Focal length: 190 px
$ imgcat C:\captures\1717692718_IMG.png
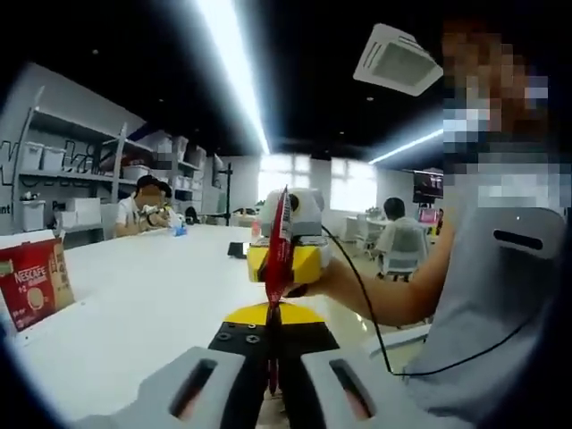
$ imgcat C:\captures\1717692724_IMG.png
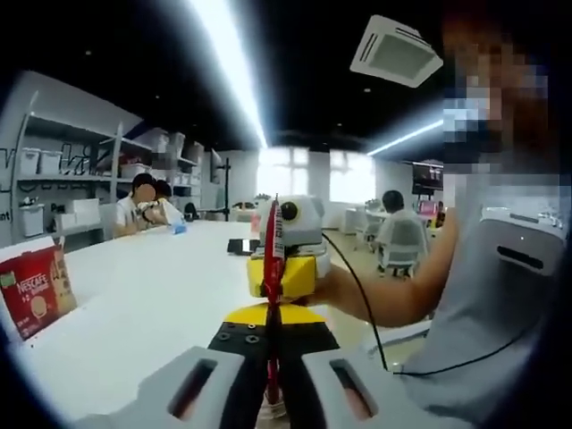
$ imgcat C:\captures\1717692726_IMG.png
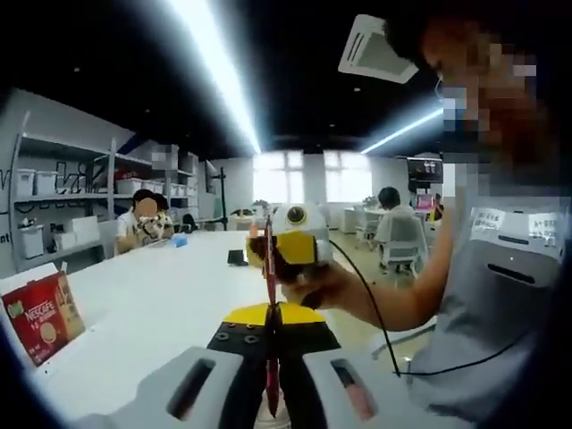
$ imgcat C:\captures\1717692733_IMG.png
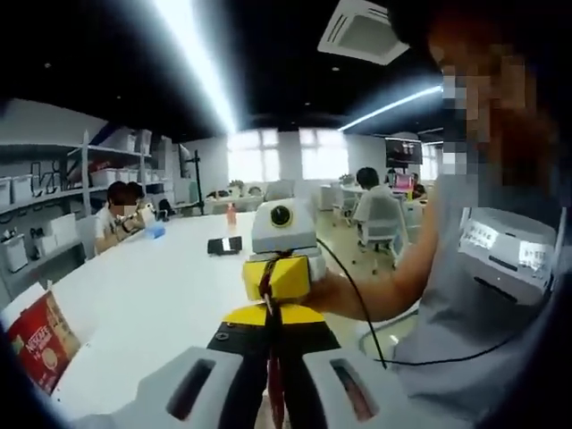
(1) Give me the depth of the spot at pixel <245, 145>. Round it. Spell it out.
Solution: fifteen feet
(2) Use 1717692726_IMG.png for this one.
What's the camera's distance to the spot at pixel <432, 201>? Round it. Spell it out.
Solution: seven feet
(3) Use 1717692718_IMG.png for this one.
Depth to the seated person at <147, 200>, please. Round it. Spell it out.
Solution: four feet
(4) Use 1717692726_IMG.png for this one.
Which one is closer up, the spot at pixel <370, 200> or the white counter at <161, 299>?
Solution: the white counter at <161, 299>
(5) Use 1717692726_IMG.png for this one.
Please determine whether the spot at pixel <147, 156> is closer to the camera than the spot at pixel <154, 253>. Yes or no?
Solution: no
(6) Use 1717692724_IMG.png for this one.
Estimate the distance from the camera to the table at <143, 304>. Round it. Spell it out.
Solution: one foot
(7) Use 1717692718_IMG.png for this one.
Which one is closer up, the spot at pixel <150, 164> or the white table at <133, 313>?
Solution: the white table at <133, 313>
